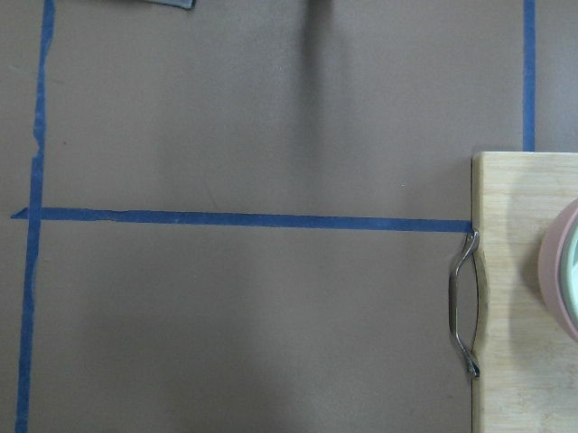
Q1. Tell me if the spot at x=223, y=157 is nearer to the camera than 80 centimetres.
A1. yes

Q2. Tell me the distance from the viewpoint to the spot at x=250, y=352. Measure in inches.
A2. 13.2 inches

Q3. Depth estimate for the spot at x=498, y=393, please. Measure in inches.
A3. 12.7 inches

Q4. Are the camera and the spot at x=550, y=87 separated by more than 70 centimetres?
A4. no

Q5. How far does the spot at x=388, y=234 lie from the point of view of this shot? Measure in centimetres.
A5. 34.1 centimetres

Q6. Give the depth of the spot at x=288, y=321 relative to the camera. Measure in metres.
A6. 0.336 metres

